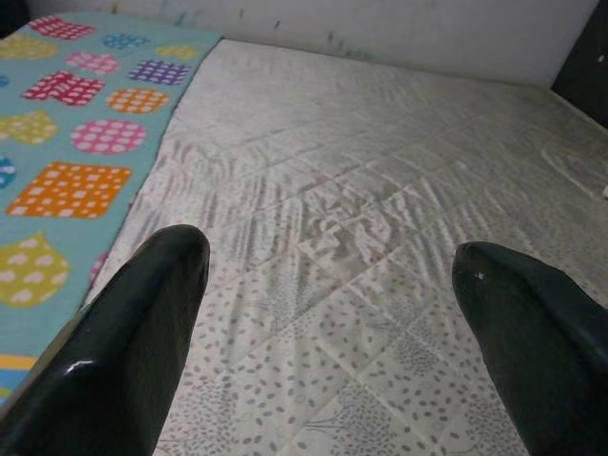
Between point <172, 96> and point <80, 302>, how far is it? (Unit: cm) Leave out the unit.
58.6
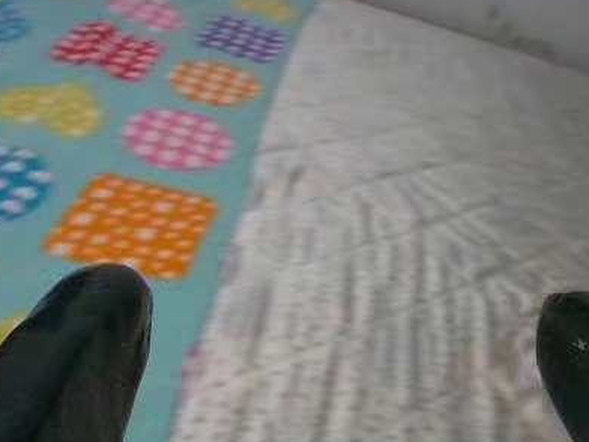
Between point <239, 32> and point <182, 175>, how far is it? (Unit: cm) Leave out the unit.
42.0
